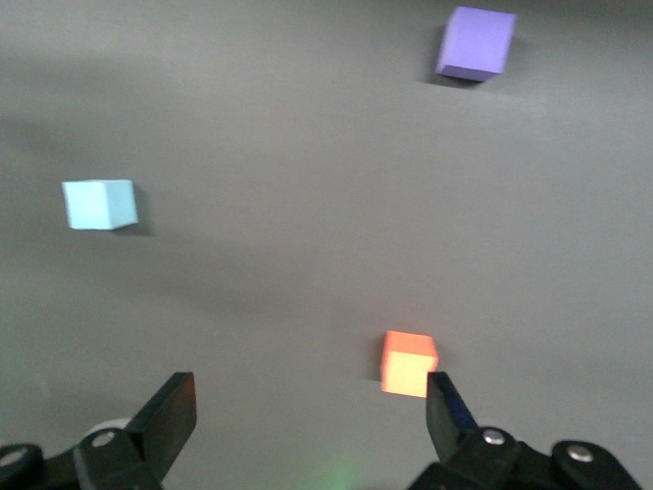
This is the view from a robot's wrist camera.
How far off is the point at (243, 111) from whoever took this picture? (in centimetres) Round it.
53 centimetres
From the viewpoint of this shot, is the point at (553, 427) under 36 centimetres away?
No
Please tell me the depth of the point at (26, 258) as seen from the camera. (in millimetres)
613 millimetres
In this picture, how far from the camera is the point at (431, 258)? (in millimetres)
550 millimetres
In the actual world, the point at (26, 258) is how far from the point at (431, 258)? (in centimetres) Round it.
62 centimetres
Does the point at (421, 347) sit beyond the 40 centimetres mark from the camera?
Yes
